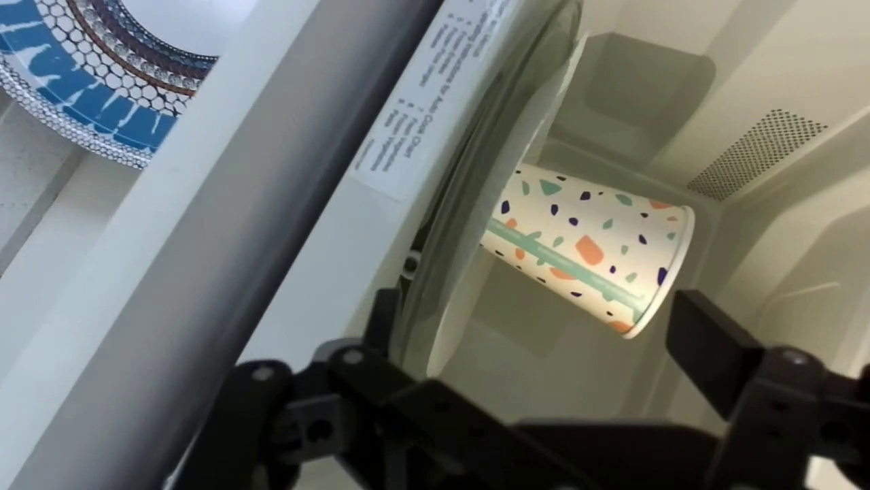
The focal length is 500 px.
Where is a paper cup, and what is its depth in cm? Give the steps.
Position in the image: (593, 239)
Edge pixels: (558, 294), (613, 188)
Size in the image = √((613 − 558)² + (294 − 188)²) = 119 px
True size ≈ 7.0 cm
Distance = focal length × true size / size in the image = 500 × 7.0 / 119 = 29.4 cm
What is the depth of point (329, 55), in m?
0.178
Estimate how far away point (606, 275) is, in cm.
28.2
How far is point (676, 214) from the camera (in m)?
0.285
